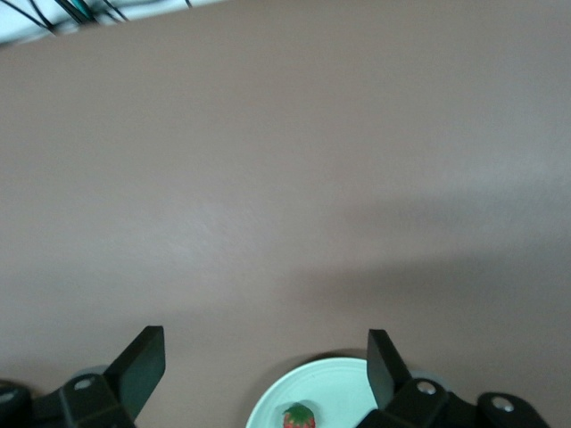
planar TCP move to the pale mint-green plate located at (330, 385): right 2 inches, down 5 inches
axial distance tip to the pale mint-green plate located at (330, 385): 7 inches
